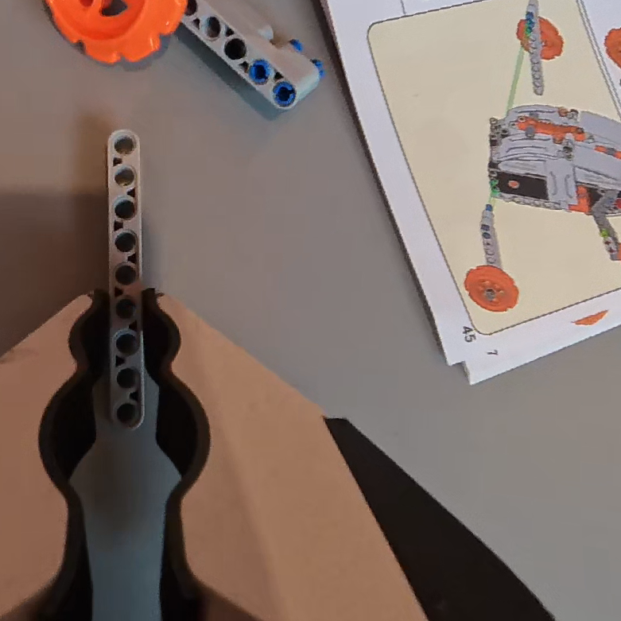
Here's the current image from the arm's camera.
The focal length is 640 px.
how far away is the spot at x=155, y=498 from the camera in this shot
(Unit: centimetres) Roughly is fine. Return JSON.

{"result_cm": 14}

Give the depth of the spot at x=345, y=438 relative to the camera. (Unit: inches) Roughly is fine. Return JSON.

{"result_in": 4}

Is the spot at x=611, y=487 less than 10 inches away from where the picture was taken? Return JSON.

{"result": true}

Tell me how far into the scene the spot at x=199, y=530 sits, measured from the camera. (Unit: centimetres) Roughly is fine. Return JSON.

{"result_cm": 8}

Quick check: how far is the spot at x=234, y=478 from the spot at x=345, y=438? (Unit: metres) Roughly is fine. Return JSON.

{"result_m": 0.02}

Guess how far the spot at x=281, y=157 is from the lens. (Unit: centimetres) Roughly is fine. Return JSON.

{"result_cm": 18}

